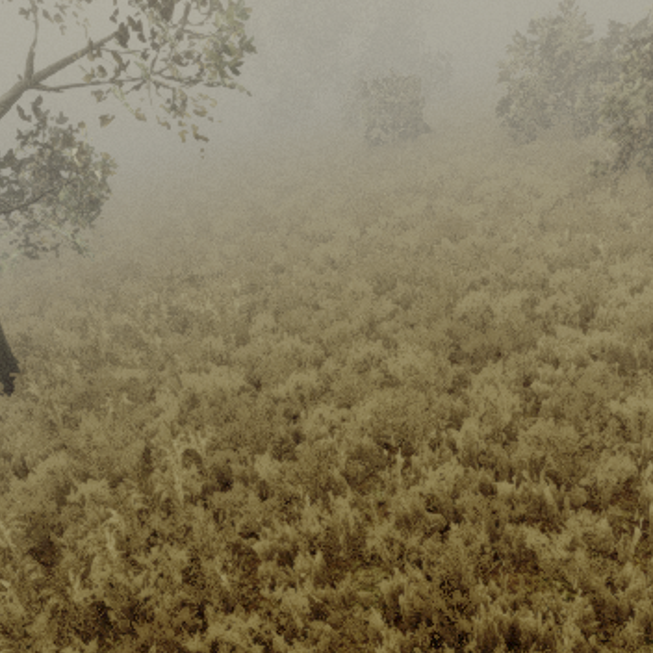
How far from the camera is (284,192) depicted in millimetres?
20655

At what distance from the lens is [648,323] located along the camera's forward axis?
6863mm

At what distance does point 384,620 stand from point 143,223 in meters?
19.3

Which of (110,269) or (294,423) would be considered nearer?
(294,423)

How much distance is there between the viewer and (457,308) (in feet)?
27.8

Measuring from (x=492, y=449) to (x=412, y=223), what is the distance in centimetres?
915

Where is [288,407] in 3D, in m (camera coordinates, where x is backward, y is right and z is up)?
(-7.29, -0.48, -1.02)

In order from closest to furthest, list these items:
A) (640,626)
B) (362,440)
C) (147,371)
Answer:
(640,626), (362,440), (147,371)

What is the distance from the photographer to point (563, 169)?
14399 mm

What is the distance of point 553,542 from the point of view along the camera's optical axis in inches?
173

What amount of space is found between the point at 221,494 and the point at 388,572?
6.05ft

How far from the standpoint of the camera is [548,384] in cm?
675

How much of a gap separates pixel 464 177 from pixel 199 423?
11.2m

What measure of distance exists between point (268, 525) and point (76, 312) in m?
8.71

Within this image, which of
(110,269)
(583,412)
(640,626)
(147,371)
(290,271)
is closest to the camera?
(640,626)

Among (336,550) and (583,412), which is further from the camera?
(583,412)

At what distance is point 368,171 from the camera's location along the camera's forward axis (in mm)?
20517

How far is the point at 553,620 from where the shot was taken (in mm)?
3762

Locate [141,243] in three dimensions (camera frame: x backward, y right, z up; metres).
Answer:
(-18.78, -5.81, 2.50)

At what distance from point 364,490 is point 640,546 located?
8.12ft

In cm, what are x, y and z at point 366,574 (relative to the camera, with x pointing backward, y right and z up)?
(-487, 34, -213)

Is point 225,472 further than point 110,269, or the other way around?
point 110,269
